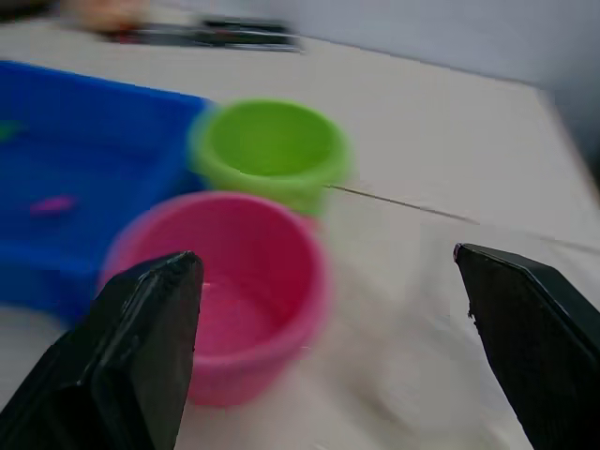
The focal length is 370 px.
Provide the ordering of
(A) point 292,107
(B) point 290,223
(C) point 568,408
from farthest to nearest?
1. (A) point 292,107
2. (B) point 290,223
3. (C) point 568,408

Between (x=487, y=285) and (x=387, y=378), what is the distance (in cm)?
18.1

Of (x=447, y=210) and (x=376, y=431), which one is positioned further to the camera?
(x=447, y=210)

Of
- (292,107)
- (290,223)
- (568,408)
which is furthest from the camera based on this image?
(292,107)

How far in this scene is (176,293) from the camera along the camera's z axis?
0.076m

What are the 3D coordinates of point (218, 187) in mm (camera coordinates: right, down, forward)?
(-56, -23, 251)

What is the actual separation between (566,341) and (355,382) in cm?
19.6

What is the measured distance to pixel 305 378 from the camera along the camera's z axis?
0.235m

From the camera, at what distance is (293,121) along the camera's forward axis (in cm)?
31.2

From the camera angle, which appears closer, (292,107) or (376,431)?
(376,431)

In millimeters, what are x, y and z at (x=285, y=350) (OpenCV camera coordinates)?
(-7, 63, 180)

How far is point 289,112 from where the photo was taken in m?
0.311

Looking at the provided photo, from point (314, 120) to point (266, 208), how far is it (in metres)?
0.118

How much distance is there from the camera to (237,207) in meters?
0.226

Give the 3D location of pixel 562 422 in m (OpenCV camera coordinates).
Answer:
(0.045, 0.035, 0.063)

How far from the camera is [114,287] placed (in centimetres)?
6.9

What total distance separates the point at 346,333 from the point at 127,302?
214 millimetres

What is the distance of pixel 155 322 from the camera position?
6.5 centimetres

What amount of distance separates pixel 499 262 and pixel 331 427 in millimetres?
182

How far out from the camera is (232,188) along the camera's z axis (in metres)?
0.246

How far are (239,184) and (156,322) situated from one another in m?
0.185

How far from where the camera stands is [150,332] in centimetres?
6.3
